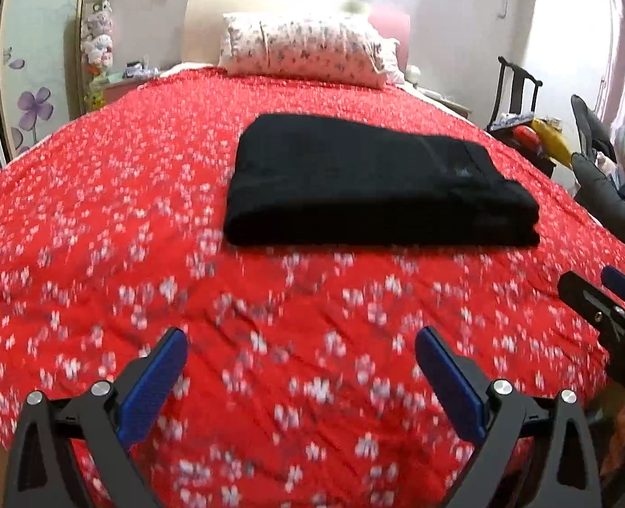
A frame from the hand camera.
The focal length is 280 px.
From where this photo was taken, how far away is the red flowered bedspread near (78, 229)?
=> around 16.6 cm
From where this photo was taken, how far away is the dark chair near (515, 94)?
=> around 132.2 cm
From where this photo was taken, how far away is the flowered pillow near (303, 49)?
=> around 91.1 cm
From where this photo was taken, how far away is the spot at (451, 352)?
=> around 8.9 cm
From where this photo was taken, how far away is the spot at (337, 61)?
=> around 95.7 cm
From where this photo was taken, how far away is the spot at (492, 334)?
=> around 14.9 cm
